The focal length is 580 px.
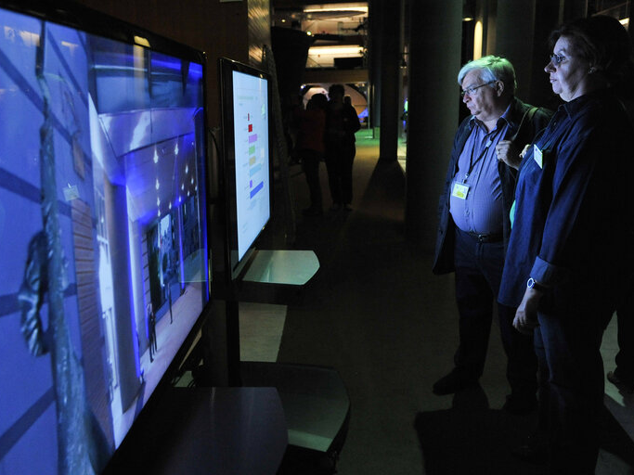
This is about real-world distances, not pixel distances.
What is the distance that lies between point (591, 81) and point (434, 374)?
181 cm

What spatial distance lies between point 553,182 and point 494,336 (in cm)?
200

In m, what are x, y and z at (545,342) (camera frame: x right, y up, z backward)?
(0.77, -0.35, -1.95)

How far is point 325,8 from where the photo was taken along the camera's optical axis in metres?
29.8

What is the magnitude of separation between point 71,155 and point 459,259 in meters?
2.33

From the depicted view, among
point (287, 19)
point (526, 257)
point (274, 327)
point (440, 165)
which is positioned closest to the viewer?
point (526, 257)

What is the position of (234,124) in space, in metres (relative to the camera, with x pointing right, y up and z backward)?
(-0.25, 0.34, -1.72)

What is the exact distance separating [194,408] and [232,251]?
0.59m

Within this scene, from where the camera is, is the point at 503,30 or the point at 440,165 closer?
the point at 440,165

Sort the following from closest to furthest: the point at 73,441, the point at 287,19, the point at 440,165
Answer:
the point at 73,441 → the point at 440,165 → the point at 287,19

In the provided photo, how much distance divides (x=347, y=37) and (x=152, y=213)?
40.1 m

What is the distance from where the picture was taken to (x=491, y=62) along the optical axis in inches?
99.6

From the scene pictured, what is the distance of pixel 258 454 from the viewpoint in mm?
1139

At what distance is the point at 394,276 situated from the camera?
4.91m

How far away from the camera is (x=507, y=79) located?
252cm

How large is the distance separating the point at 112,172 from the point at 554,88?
1.60m

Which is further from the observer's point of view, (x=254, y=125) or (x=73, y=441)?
(x=254, y=125)

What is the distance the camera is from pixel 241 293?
1.88 meters

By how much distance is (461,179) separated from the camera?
2.69 meters

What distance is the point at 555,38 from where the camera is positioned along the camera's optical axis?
6.54ft

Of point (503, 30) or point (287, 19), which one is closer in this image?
point (503, 30)

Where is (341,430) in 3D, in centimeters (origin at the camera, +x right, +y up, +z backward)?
(8, -68, -203)

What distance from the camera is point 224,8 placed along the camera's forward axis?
362 centimetres
